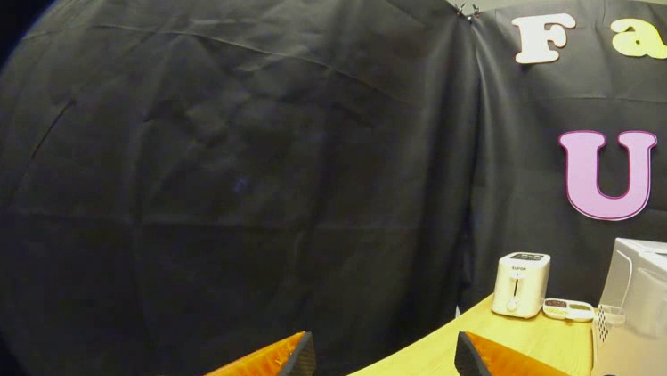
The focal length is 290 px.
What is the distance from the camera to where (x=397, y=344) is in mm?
610

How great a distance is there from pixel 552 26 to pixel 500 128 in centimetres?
59.2

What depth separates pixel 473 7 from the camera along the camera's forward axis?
1.04 metres

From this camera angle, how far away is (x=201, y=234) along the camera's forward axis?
40.2 cm

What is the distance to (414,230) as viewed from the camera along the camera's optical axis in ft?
2.18

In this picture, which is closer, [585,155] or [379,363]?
[379,363]

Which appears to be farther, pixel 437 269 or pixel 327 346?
pixel 437 269

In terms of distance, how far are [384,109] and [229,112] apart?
14.17 inches

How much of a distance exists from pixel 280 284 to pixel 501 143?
85.3 cm

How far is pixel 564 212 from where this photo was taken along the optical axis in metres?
0.64

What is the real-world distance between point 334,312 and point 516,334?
39.7 cm

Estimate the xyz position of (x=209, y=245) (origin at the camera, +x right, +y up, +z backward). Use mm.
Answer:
(-196, -95, -407)

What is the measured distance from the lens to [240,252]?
434mm

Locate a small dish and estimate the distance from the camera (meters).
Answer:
[567,309], 0.486 meters

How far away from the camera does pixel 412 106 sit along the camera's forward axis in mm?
702

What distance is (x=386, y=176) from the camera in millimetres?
628

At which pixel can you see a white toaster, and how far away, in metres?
[521,285], 0.530 metres

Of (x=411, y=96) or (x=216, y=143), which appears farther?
(x=411, y=96)

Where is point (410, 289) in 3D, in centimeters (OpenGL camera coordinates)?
(18.9, -29.2, -66.2)
